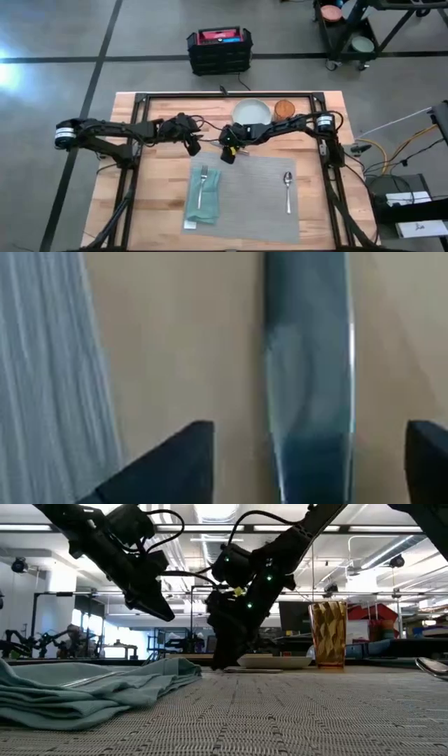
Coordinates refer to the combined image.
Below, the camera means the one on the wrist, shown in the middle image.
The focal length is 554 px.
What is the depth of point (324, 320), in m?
0.13
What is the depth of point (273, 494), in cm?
12.5
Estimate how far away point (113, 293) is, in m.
0.14
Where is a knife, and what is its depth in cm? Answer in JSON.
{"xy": [305, 343], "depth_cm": 12.7}
